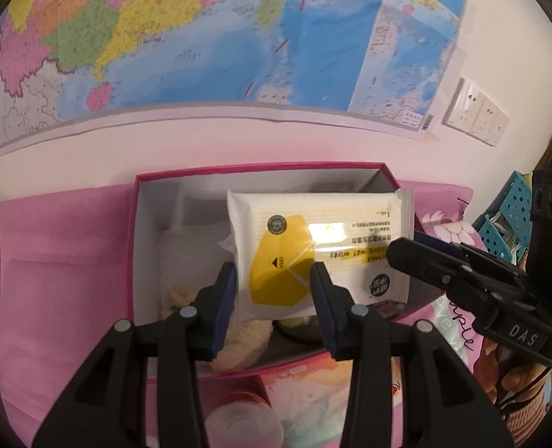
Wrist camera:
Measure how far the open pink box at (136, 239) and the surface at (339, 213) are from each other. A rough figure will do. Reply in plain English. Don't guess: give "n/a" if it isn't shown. Going straight from the open pink box at (136, 239) to the surface at (339, 213) covers 16 cm.
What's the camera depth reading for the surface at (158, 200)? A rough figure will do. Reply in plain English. The surface at (158, 200) lies at roughly 22 cm from the camera.
